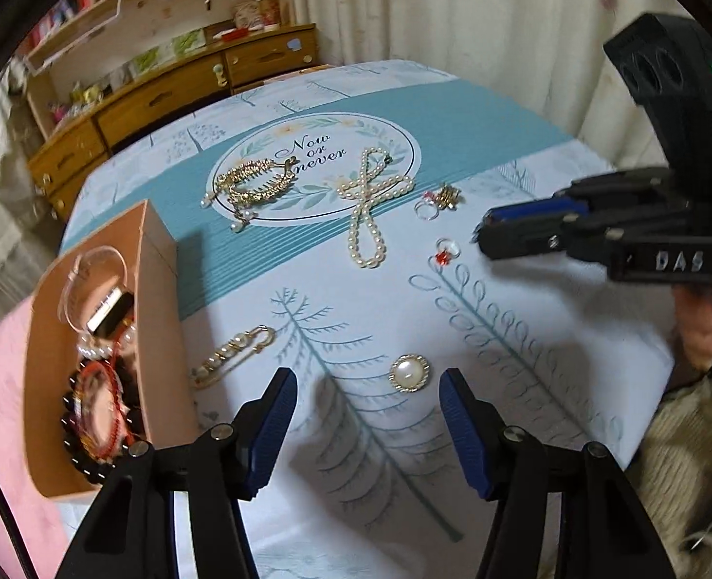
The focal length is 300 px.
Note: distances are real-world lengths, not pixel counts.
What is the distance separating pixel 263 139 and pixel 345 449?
1.015ft

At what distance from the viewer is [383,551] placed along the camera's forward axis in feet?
0.306

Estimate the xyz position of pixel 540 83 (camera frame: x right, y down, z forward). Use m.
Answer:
(0.322, -0.372, 0.360)

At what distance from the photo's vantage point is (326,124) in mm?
298

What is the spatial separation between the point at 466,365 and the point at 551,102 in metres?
0.515

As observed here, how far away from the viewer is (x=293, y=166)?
25.1 centimetres

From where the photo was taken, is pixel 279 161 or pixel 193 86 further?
pixel 193 86

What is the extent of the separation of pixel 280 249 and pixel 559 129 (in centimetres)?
40.8

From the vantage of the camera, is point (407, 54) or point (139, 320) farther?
point (407, 54)

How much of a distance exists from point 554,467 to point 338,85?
19.72 inches

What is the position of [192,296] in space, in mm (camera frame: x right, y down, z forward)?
(-107, 4, 176)

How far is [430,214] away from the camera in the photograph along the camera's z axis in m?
0.204

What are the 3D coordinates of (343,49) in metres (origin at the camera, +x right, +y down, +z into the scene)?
(-0.049, -0.834, 0.791)

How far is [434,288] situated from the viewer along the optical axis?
0.555 ft

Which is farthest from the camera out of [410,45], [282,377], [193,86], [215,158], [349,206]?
[193,86]

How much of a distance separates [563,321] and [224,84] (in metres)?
1.140

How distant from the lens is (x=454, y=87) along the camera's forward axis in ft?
1.234

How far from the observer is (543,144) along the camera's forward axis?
273 millimetres

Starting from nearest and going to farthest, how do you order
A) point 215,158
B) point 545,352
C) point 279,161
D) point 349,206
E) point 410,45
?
point 545,352 < point 349,206 < point 279,161 < point 215,158 < point 410,45

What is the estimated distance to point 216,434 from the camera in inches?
2.86

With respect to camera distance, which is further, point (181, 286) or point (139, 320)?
point (181, 286)

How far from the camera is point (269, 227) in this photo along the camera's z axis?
20.6 cm

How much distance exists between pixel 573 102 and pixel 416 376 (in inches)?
19.93
